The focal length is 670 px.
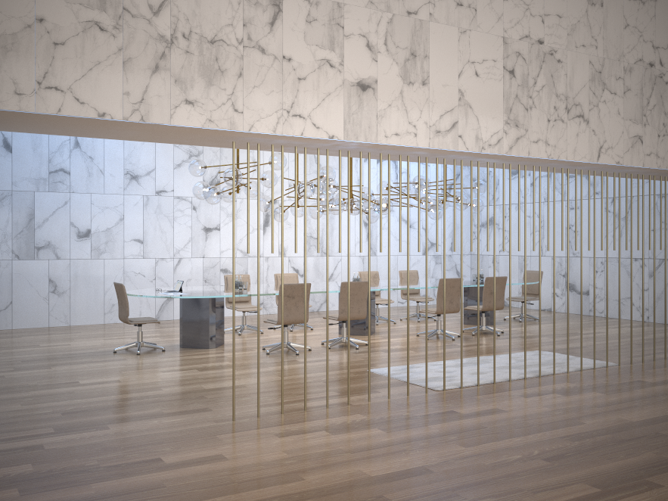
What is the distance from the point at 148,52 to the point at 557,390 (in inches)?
208

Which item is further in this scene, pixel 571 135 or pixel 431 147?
pixel 571 135

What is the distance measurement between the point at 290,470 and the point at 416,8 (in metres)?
4.46

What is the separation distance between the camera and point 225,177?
9.69 metres

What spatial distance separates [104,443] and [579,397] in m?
4.58

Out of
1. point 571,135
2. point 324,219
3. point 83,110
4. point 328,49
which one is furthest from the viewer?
point 324,219

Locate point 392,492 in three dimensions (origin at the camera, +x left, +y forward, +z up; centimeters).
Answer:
(-36, 423, -151)

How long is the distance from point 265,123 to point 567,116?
3.83m

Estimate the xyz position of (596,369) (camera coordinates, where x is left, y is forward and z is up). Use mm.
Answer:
(-3229, 8383, -1466)

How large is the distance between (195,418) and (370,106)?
10.7ft

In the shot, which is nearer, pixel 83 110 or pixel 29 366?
pixel 83 110

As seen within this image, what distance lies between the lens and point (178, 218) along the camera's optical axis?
1352 cm

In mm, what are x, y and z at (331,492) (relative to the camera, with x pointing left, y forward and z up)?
(15, 4221, -1514)

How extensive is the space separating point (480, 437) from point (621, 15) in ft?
18.4

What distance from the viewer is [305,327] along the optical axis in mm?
6243

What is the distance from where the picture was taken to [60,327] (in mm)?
12264

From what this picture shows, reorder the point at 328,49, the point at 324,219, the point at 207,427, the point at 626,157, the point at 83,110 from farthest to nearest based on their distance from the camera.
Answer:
the point at 324,219, the point at 626,157, the point at 328,49, the point at 207,427, the point at 83,110

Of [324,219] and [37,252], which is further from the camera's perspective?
[324,219]

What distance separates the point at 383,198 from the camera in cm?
1123

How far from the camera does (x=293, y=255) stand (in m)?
14.9

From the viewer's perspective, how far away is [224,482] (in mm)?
4371

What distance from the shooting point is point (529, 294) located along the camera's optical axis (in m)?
13.9

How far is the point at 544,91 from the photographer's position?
24.6 ft
